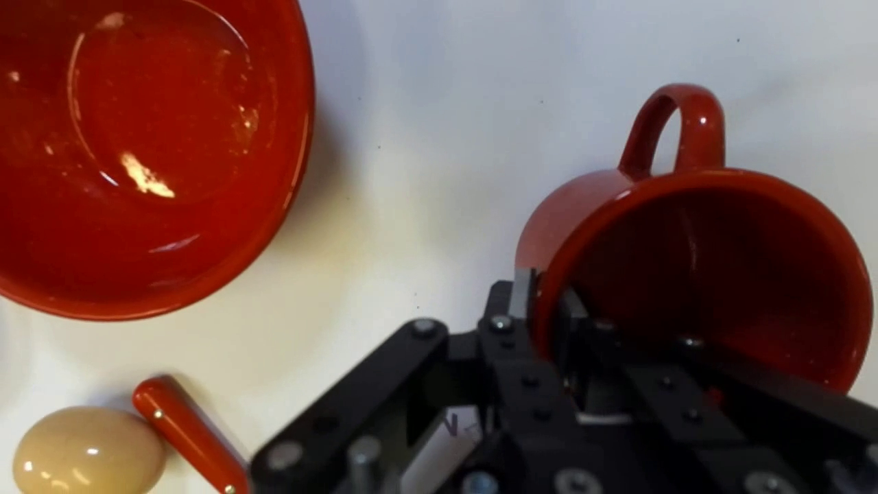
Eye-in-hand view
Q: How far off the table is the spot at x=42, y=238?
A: 2.6 centimetres
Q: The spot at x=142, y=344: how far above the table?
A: 0.0 centimetres
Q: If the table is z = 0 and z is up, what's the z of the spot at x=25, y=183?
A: 1.8 centimetres
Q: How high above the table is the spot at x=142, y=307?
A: 5.3 centimetres
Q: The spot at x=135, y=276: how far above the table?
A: 3.1 centimetres
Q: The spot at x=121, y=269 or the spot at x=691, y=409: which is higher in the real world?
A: the spot at x=691, y=409
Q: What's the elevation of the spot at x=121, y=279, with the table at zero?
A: 3.3 centimetres
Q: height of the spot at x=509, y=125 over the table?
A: 0.0 centimetres
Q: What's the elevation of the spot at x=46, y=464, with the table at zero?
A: 3.7 centimetres
